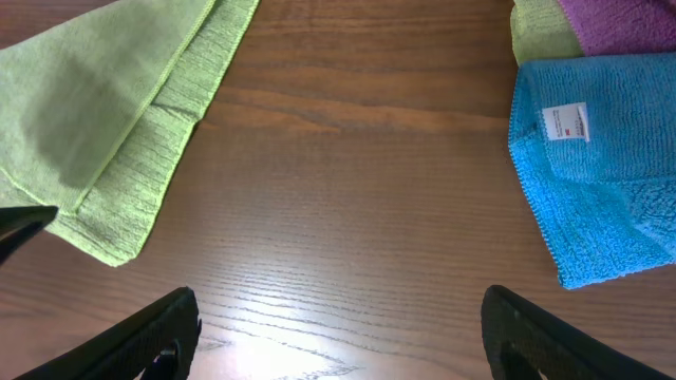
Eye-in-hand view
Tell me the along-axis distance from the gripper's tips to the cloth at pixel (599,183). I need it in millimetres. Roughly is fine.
Around 123 millimetres
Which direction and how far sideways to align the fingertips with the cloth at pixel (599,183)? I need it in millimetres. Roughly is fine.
Right 164 millimetres
